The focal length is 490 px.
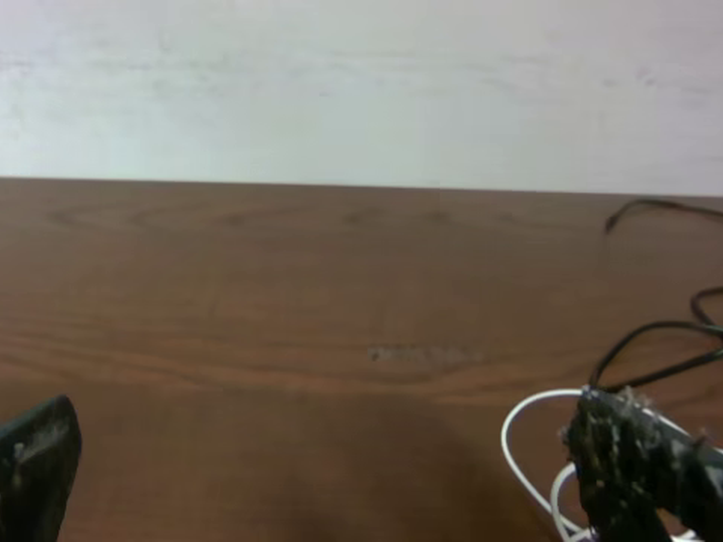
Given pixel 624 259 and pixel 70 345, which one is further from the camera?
pixel 624 259

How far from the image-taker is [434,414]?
0.315 meters

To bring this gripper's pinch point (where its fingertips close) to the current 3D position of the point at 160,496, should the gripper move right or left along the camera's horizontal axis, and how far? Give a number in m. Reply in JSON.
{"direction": "left", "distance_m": 0.099}

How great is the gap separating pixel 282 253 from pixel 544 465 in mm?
287

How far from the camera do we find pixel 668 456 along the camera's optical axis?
0.073 metres

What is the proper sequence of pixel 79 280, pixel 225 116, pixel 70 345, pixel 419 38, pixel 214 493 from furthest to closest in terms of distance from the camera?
pixel 225 116
pixel 419 38
pixel 79 280
pixel 70 345
pixel 214 493

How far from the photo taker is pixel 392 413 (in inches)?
12.35

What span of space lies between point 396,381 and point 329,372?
4.7 centimetres

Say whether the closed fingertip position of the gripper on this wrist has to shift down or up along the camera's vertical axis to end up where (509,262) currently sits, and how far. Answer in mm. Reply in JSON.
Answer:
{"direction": "up", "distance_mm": 42}

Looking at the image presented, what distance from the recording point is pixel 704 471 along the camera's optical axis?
6.8 cm

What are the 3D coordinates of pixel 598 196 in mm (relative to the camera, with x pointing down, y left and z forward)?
(-91, -287, 624)

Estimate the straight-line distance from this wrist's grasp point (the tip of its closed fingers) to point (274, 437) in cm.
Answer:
21.2

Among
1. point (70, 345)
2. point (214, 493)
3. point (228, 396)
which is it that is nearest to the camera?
point (214, 493)

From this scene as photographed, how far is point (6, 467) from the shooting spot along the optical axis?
0.072m

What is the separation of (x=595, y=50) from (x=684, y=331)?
31.9 centimetres

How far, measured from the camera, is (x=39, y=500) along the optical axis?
0.263 ft

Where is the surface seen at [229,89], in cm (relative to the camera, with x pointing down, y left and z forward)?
(-21.0, 15.3, 55.2)

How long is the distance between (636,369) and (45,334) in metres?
0.435

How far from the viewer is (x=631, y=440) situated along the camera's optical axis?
80mm

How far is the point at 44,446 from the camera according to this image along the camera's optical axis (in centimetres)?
8.1

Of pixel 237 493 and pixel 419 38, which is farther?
pixel 419 38

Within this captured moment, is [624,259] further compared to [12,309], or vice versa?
[624,259]

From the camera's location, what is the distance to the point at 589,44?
0.544 m

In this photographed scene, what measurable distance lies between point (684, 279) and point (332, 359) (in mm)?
338

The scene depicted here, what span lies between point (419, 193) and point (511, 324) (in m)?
0.256

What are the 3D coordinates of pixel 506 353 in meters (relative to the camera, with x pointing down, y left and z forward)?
(0.060, -0.105, 0.369)

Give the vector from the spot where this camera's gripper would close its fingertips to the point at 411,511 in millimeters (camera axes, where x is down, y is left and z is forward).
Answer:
(91, -35, 164)
